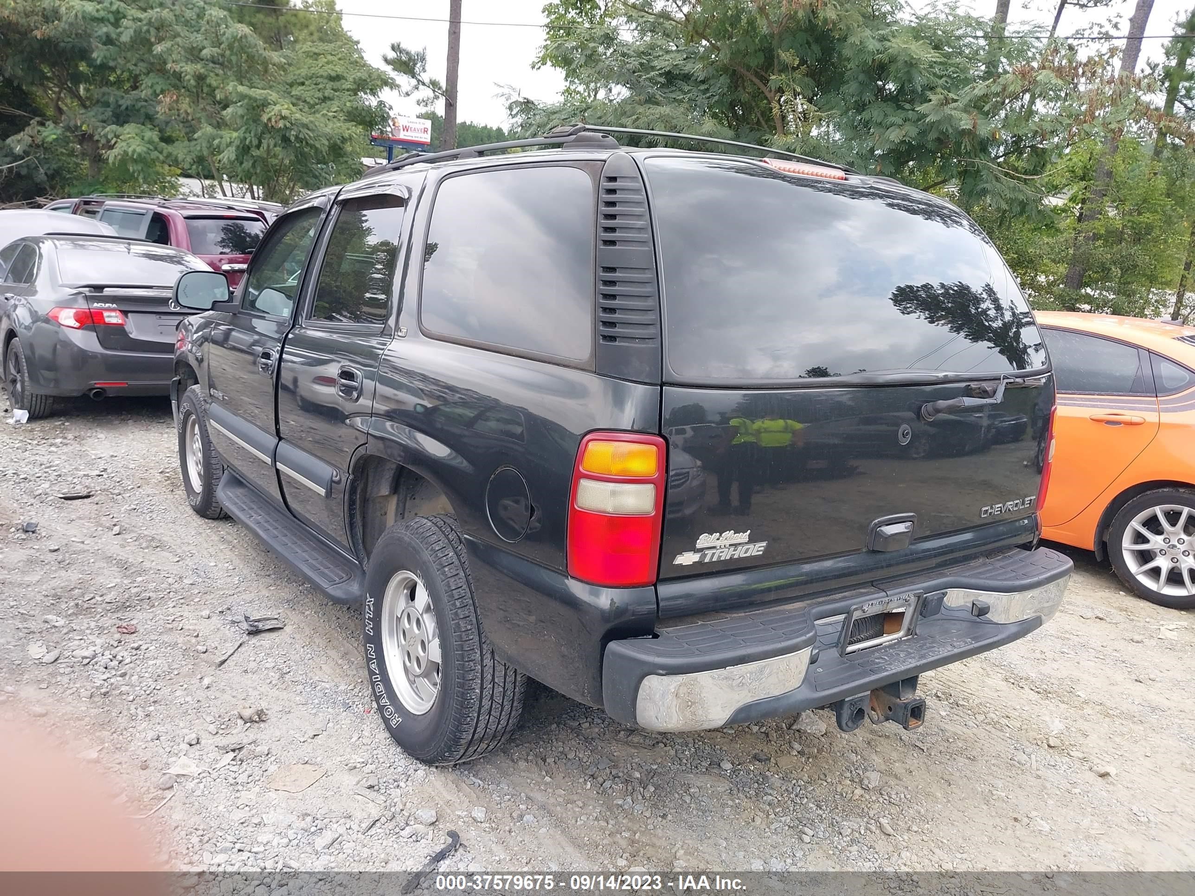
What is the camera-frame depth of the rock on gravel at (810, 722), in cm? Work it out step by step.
Opposite edges: (794, 720), (826, 729)
Actual size parallel to the image plane ≈ 13.4 cm
Size in pixels = √((826 − 794)² + (729 − 720)²) = 33 px
Focal length ≈ 880 px
Distance from the camera = focal length × actual size ÷ size in pixels = 880 × 13.4 ÷ 33 = 357.3 cm
